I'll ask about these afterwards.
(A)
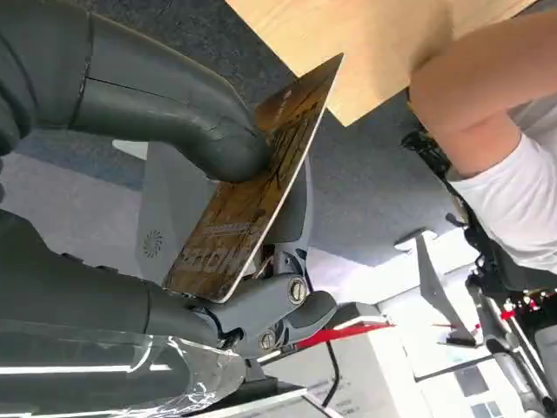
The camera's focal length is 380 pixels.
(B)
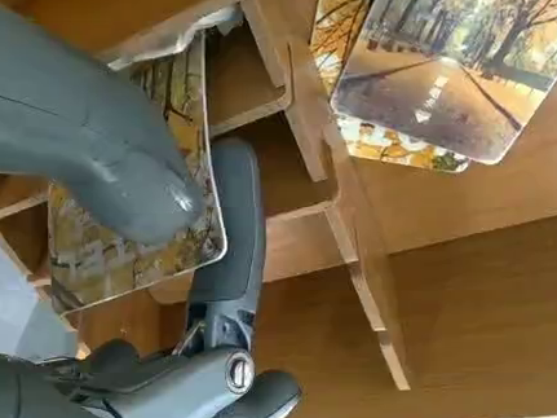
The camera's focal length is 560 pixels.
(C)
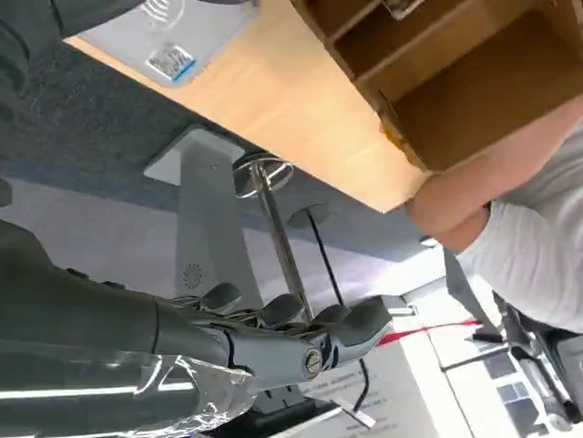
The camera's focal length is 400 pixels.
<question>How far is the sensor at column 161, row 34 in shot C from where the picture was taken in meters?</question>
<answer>0.22 m.</answer>
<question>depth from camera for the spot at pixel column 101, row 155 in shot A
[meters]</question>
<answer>1.53 m.</answer>
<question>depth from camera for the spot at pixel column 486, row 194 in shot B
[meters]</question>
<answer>0.19 m.</answer>
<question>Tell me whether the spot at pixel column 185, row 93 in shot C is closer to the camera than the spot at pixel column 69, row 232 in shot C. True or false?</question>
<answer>True.</answer>
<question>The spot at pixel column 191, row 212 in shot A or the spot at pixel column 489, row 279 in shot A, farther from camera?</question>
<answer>The spot at pixel column 489, row 279 in shot A.</answer>
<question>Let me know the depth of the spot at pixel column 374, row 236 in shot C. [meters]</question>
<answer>3.25 m.</answer>
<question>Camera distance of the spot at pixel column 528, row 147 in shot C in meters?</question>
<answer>0.49 m.</answer>
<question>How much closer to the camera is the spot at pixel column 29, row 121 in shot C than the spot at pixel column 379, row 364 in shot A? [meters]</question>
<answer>3.75 m.</answer>
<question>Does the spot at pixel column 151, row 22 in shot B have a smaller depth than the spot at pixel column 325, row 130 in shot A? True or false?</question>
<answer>True.</answer>
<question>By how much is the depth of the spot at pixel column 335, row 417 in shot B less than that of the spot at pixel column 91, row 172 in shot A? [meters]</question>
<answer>1.42 m.</answer>
